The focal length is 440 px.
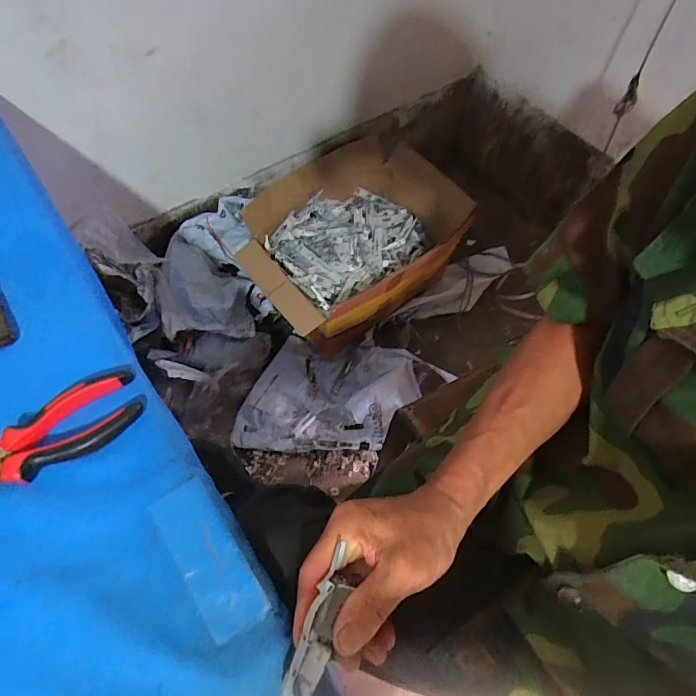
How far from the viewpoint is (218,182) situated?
4.159ft

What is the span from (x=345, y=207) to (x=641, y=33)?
0.721m

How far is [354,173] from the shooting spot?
1088 millimetres

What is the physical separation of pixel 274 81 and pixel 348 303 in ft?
1.398

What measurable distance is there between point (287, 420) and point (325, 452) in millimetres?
113

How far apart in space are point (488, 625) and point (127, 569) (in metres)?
0.271

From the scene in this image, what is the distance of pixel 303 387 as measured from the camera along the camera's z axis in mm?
1040

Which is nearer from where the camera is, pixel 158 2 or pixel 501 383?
pixel 501 383

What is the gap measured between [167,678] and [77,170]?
75.9 cm

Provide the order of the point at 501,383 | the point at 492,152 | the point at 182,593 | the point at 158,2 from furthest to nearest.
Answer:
1. the point at 492,152
2. the point at 158,2
3. the point at 501,383
4. the point at 182,593

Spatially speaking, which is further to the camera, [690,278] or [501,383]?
[501,383]

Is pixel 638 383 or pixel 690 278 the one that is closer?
pixel 690 278

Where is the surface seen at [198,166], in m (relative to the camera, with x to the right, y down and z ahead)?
(-0.400, -0.486, 1.189)

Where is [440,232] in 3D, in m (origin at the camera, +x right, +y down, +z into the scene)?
(0.246, -0.304, 1.162)

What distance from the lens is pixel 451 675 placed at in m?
0.329

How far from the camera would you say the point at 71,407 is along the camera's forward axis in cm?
35.4

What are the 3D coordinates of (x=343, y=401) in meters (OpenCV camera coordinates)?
(-0.010, 0.125, 1.013)

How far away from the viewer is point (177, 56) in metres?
0.761

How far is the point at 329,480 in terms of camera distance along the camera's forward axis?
3.161 feet

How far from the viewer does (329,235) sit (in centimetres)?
102.4

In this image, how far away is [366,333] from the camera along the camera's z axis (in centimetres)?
109.7

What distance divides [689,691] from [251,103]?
1.037 meters

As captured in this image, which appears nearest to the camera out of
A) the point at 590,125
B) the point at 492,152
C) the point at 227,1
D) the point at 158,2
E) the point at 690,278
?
the point at 690,278
